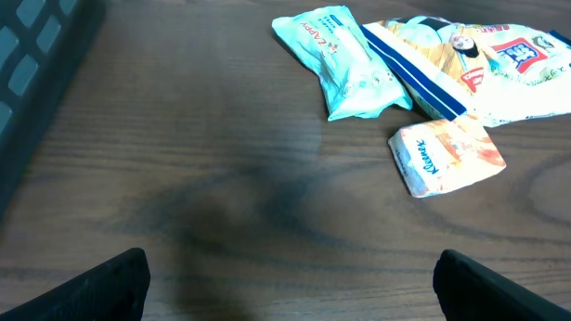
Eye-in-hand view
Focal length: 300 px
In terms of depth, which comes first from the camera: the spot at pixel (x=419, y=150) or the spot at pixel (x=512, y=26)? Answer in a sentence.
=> Between the spot at pixel (x=419, y=150) and the spot at pixel (x=512, y=26), the one more in the foreground is the spot at pixel (x=419, y=150).
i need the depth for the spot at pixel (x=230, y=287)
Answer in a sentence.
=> The spot at pixel (x=230, y=287) lies at roughly 20.0 centimetres from the camera.
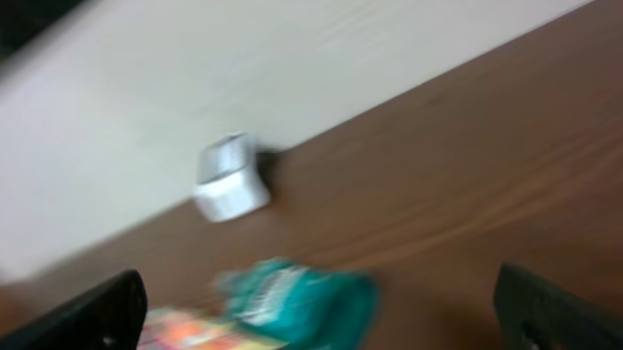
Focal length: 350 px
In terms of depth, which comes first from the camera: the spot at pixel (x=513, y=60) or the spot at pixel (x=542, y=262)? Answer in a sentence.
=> Between the spot at pixel (x=513, y=60) and the spot at pixel (x=542, y=262), the one more in the foreground is the spot at pixel (x=542, y=262).
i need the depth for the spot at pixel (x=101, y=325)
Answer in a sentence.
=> The spot at pixel (x=101, y=325) lies at roughly 7.5 centimetres from the camera.
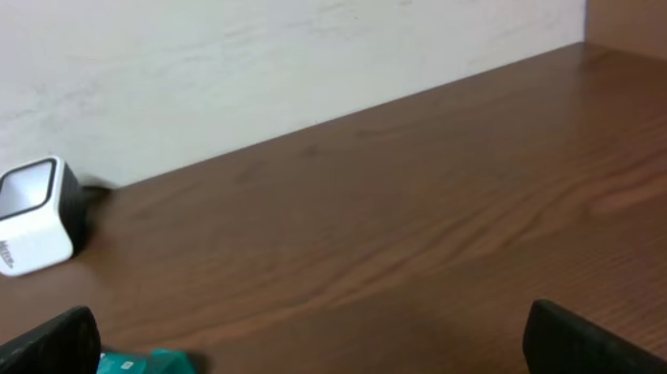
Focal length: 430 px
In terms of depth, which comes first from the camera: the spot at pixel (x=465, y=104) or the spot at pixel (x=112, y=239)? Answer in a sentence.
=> Between the spot at pixel (x=465, y=104) and the spot at pixel (x=112, y=239), the one more in the foreground is the spot at pixel (x=112, y=239).
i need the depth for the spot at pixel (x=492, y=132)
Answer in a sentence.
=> The spot at pixel (x=492, y=132) lies at roughly 48.4 centimetres from the camera.
